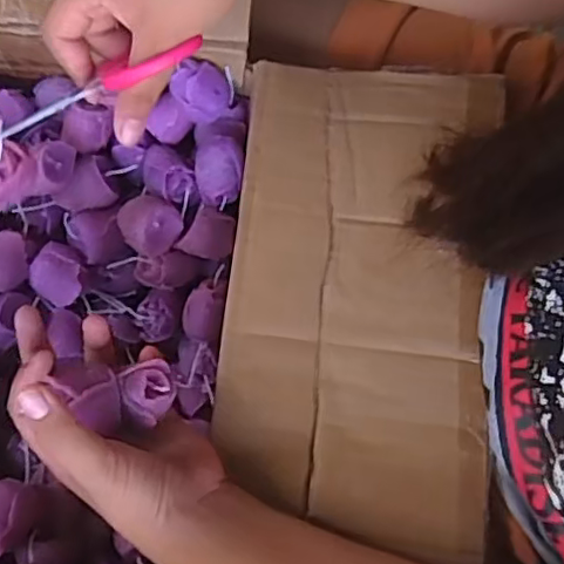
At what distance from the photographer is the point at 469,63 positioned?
1.567ft

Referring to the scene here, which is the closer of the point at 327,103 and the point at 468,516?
the point at 468,516

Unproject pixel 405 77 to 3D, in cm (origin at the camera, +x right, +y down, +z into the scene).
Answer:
(7.8, -13.0, 44.3)

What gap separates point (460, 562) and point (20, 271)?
322 mm

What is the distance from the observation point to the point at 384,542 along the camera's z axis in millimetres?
401

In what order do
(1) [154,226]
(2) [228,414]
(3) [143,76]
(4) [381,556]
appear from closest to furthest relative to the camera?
(3) [143,76], (4) [381,556], (2) [228,414], (1) [154,226]

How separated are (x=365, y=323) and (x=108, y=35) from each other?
0.22 m

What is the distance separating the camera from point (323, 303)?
16.77 inches

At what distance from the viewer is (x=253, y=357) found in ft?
1.36

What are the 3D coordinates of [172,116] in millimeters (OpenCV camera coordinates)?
(-75, -114, 472)

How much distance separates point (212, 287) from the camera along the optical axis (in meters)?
0.49

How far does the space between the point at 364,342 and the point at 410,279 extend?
0.154ft

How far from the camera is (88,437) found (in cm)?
32.7

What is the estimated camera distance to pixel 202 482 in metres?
0.37

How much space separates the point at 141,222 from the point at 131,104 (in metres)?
0.13

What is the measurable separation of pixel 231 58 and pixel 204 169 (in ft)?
0.24

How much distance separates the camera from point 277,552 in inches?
13.94

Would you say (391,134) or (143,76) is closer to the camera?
(143,76)

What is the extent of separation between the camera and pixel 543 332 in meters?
0.32

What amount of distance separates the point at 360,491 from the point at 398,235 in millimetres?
150

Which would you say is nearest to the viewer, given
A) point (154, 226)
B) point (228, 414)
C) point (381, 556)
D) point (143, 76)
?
point (143, 76)

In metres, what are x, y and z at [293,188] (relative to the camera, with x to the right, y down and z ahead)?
(0.007, -0.059, 0.434)
